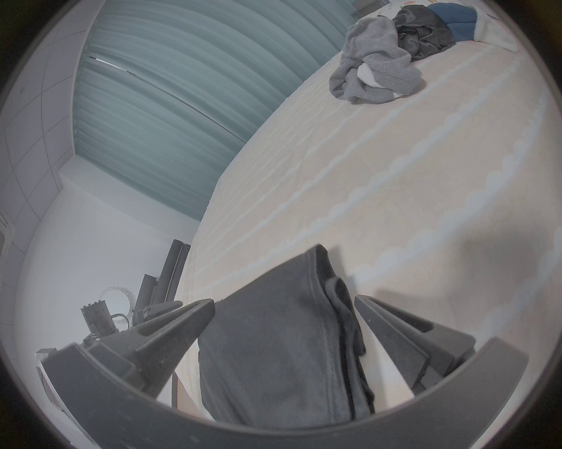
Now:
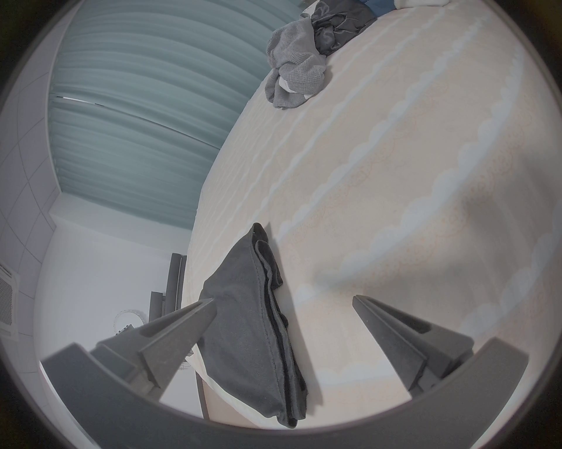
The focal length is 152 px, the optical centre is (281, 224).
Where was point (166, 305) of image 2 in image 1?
[157, 290]
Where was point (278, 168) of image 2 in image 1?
[363, 167]
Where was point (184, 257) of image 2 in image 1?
[187, 246]
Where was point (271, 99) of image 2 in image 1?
[337, 91]
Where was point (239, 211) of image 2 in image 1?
[283, 212]
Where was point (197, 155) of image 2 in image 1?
[221, 144]
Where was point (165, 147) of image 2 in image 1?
[190, 130]
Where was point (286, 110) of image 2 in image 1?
[361, 105]
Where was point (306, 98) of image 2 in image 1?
[394, 97]
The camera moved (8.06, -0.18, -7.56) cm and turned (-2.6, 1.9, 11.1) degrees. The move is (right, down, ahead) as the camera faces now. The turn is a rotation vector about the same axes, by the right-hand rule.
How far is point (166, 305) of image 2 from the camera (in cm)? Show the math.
Same point in image 1: (157, 290)
Lens distortion: too large to triangulate
Estimated depth ≈ 162.7 cm
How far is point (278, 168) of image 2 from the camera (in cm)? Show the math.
Same point in image 1: (363, 167)
Lens distortion: too large to triangulate
Estimated depth ≈ 23.5 cm
